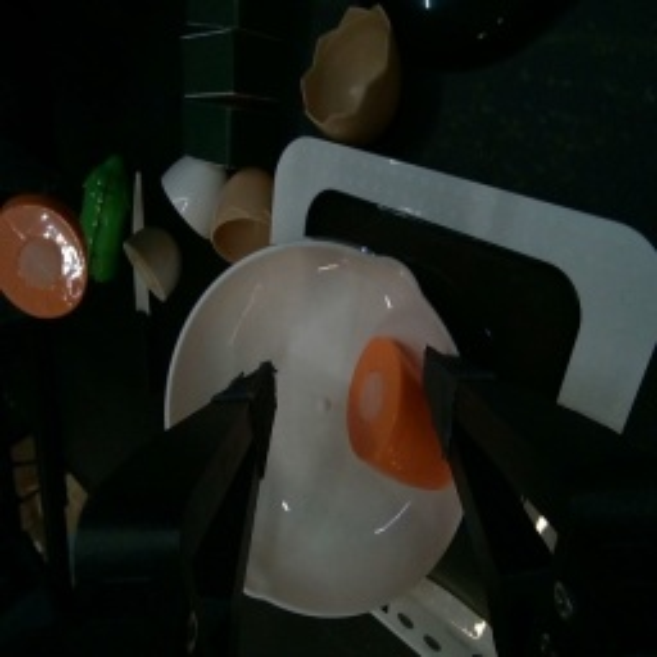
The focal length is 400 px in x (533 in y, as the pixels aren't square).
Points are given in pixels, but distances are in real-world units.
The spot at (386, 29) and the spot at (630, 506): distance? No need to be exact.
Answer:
6 in
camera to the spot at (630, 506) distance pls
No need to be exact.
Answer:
3 in
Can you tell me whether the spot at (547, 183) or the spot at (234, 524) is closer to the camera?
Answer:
the spot at (234, 524)
